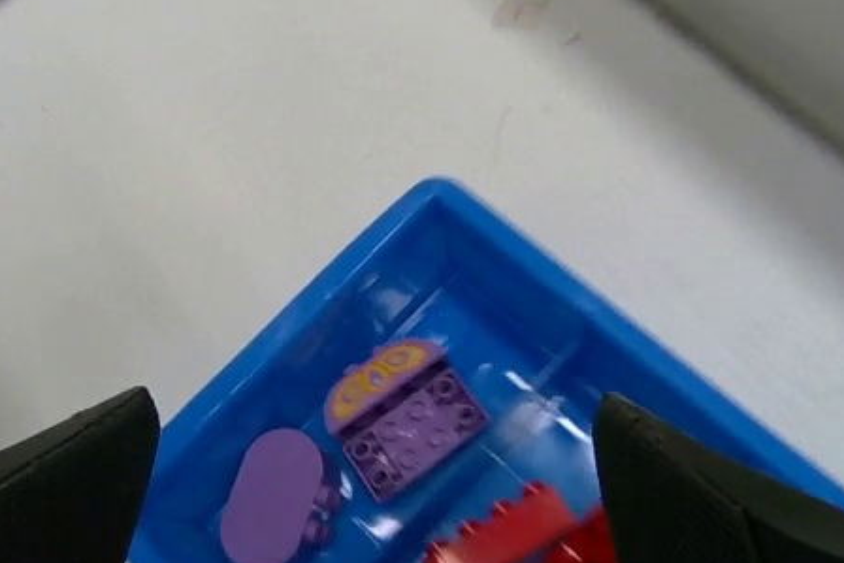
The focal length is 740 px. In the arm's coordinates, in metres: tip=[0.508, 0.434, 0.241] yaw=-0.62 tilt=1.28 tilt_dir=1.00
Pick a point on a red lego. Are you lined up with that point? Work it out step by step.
Red lego: pixel (519, 528)
Where the gripper would land if it went straight down: (457, 528)
Offset right in the picture ≈ 0.027 m
Offset up in the picture ≈ -0.002 m
Picture right, in the arm's axes = (cos(yaw), sin(yaw)) = (cos(-0.62), sin(-0.62)) = (0.814, -0.581)
Picture up, in the arm's axes = (-sin(yaw), cos(yaw)) = (0.581, 0.814)
Move = offset right · picture right + offset up · picture up = 0.027 · (0.814, -0.581) + (-0.002) · (0.581, 0.814) = (0.021, -0.017) m
New position = tip + move = (0.508, 0.434) + (0.021, -0.017) = (0.529, 0.417) m
Length of the move = √(0.021² + (-0.017)²) = 0.027 m
Lined up (within 0.02 m)? 0.027 ≥ 0.02, so no
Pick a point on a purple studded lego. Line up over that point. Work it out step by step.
Purple studded lego: pixel (400, 411)
Where the gripper would land if it went straight down: (457, 528)
Offset right in the picture ≈ -0.025 m
Offset up in the picture ≈ 0.052 m
Picture right, in the arm's axes = (cos(yaw), sin(yaw)) = (cos(-0.62), sin(-0.62)) = (0.814, -0.581)
Picture up, in the arm's axes = (-sin(yaw), cos(yaw)) = (0.581, 0.814)
Move = offset right · picture right + offset up · picture up = -0.025 · (0.814, -0.581) + 0.052 · (0.581, 0.814) = (0.010, 0.057) m
New position = tip + move = (0.508, 0.434) + (0.010, 0.057) = (0.518, 0.491) m
Length of the move = √(0.010² + 0.057²) = 0.058 m
Lined up before moving (within 0.02 m)? 0.058 ≥ 0.02, so no
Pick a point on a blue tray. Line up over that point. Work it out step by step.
Blue tray: pixel (438, 270)
Where the gripper would land if it went straight down: (457, 528)
Offset right in the picture ≈ -0.006 m
Offset up in the picture ≈ 0.119 m
Picture right, in the arm's axes = (cos(yaw), sin(yaw)) = (cos(-0.62), sin(-0.62)) = (0.814, -0.581)
Picture up, in the arm's axes = (-sin(yaw), cos(yaw)) = (0.581, 0.814)
Move = offset right · picture right + offset up · picture up = -0.006 · (0.814, -0.581) + 0.119 · (0.581, 0.814) = (0.064, 0.100) m
New position = tip + move = (0.508, 0.434) + (0.064, 0.100) = (0.572, 0.534) m
Length of the move = √(0.064² + 0.100²) = 0.119 m
Lined up before moving (within 0.02 m)? 0.119 ≥ 0.02, so no
